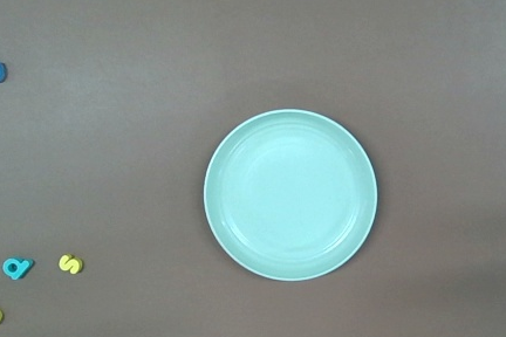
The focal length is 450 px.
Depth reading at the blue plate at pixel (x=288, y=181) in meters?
0.538 m
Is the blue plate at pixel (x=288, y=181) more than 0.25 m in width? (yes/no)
no
